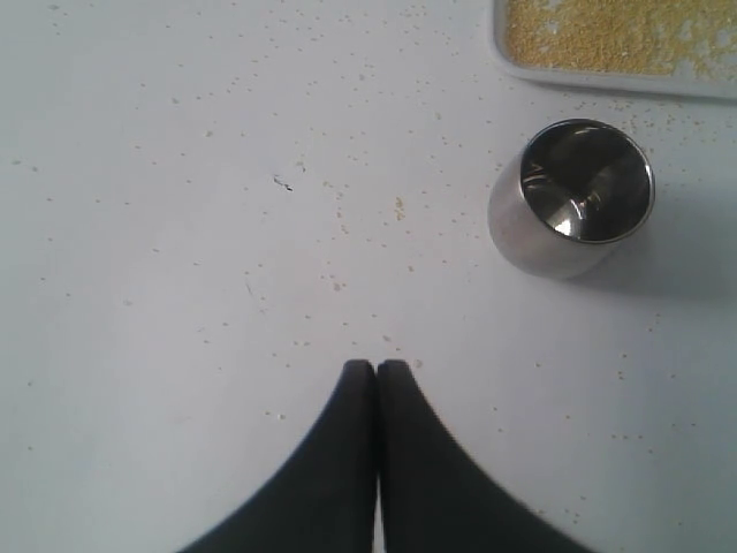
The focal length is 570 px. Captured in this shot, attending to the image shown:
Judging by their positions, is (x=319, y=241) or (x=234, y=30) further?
(x=234, y=30)

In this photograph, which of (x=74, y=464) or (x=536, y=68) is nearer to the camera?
(x=74, y=464)

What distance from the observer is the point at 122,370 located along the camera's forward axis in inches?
12.30

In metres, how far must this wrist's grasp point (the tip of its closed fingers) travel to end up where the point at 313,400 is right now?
0.199

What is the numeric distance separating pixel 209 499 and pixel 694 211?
0.326 meters

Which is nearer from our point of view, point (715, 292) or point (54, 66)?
point (715, 292)

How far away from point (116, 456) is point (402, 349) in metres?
0.160

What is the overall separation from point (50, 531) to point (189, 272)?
14.6 centimetres

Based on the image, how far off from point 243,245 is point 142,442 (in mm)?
119

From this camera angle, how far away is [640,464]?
0.304 meters

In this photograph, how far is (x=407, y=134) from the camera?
1.193ft

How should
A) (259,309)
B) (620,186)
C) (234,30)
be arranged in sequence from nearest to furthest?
(620,186) < (259,309) < (234,30)

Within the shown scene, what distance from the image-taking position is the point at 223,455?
0.983 ft

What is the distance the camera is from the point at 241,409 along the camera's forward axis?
30.8 cm

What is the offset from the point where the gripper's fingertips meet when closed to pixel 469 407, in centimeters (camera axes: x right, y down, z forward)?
(5.4, 5.4, 19.2)

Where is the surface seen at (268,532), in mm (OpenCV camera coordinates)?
(-11, 31, 62)

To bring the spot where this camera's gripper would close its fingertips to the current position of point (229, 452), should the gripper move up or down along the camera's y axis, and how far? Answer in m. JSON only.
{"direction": "down", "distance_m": 0.074}

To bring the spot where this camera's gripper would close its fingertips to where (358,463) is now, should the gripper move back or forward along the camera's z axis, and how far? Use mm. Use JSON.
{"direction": "back", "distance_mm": 40}

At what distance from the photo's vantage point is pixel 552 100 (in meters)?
0.374

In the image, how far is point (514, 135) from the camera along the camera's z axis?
1.199 feet

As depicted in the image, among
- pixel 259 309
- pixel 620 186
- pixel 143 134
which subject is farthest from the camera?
pixel 143 134

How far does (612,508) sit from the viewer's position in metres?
0.297

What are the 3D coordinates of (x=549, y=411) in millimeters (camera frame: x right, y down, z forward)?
(100, 88, 312)

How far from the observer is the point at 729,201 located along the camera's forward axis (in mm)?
355

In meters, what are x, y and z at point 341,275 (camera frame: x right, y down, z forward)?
(-0.015, 0.015, 0.333)

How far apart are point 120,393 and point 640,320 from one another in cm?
29.4

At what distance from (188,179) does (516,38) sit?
0.234 meters
